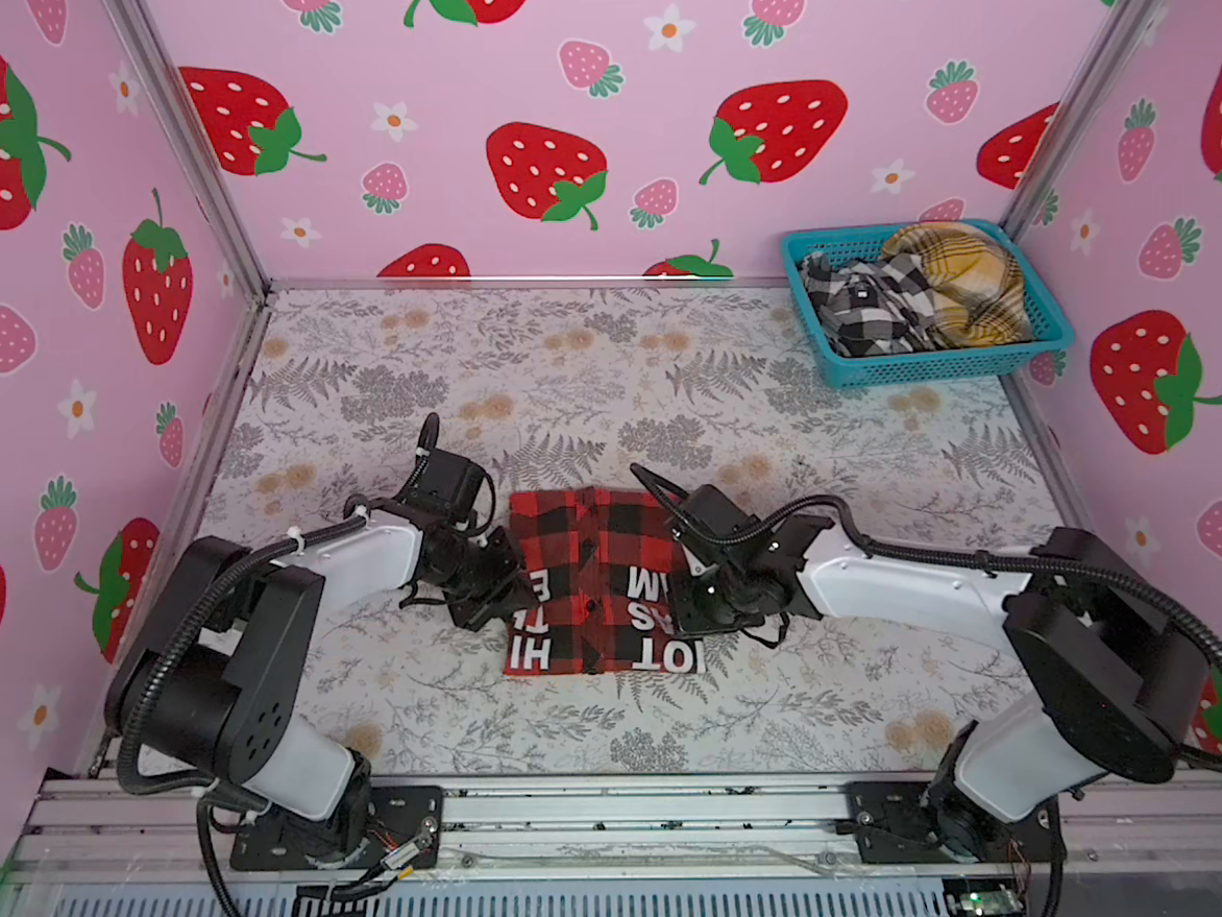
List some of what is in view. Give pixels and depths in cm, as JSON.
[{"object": "aluminium base rail frame", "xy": [521, 853], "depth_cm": 74.4}, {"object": "teal plastic basket", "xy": [1050, 334], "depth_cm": 106.3}, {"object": "yellow plaid shirt", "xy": [974, 289], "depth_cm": 108.4}, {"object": "black white plaid shirt", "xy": [882, 306], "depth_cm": 107.4}]
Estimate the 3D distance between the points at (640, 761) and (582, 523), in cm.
26.1
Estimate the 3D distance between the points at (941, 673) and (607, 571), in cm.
38.9
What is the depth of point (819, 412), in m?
1.08
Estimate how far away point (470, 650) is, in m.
0.87
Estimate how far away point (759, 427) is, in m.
1.07
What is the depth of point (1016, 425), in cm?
106.7
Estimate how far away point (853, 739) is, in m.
0.81
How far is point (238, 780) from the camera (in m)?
0.45
